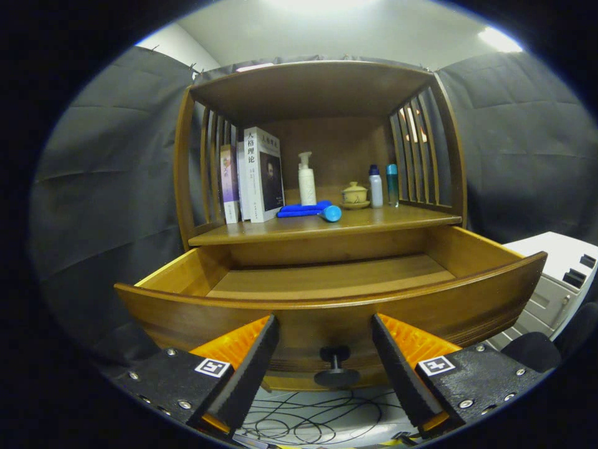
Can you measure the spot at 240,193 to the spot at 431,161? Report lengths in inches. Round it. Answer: 19 inches.
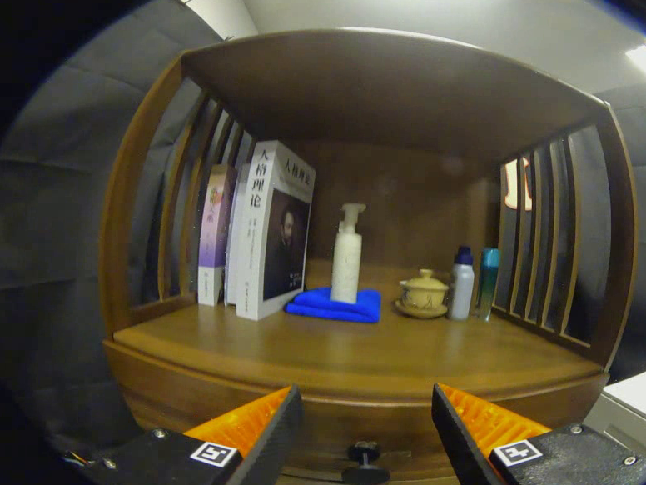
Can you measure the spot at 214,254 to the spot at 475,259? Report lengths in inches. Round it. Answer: 19 inches.
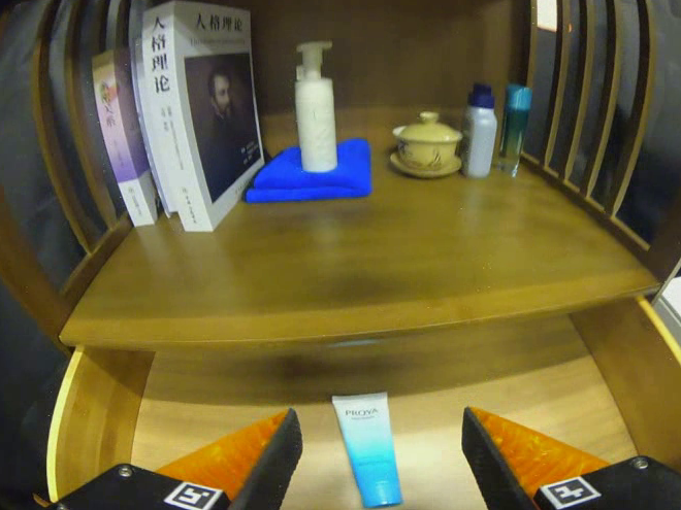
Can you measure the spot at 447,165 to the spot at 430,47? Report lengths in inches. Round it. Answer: 8 inches.
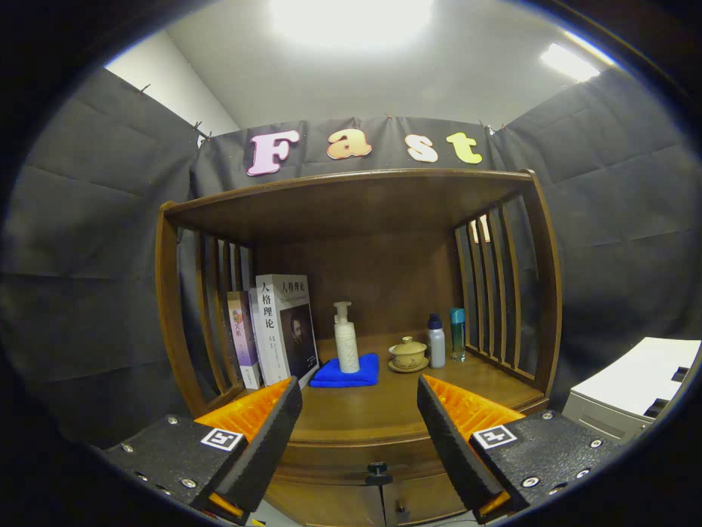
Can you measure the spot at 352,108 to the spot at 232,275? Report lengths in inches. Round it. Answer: 93 inches.
